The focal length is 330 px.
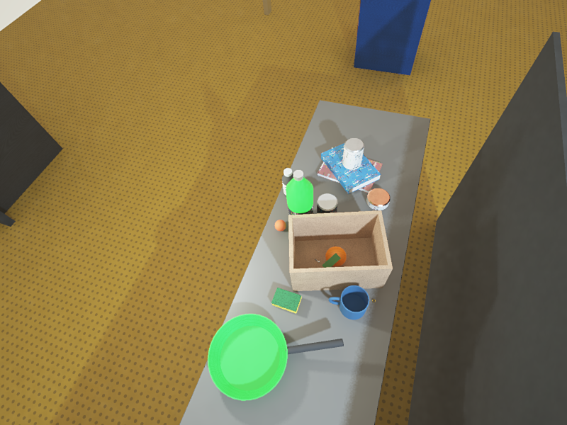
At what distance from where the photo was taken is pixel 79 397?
1.743 meters

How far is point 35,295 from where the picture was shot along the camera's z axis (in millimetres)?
2072

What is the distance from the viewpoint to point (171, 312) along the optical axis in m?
1.943

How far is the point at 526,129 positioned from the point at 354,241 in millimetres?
665

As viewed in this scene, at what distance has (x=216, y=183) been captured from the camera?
2422 mm

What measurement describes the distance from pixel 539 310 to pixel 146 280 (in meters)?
1.955

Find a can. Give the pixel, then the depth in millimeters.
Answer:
[327, 204], 1166 millimeters

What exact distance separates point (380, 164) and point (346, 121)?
11.81 inches

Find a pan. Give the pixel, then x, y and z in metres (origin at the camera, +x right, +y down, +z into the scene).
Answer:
(252,356), at (-0.095, 0.446, 1.021)

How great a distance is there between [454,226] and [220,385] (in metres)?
1.319

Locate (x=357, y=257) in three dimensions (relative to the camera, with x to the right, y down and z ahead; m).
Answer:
(0.261, 0.159, 1.166)

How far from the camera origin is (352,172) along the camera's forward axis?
1312 millimetres

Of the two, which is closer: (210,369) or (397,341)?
(210,369)

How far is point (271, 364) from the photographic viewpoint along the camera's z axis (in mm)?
1005

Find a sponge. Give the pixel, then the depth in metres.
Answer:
[286,300], 1.082 metres

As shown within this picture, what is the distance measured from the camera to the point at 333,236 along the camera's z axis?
1194 mm

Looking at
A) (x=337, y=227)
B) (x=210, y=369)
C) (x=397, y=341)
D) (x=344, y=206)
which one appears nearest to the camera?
(x=210, y=369)

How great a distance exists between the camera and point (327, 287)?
3.602 feet

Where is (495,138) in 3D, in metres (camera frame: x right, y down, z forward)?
(0.882, -0.309, 1.377)

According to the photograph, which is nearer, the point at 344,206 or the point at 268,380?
the point at 268,380
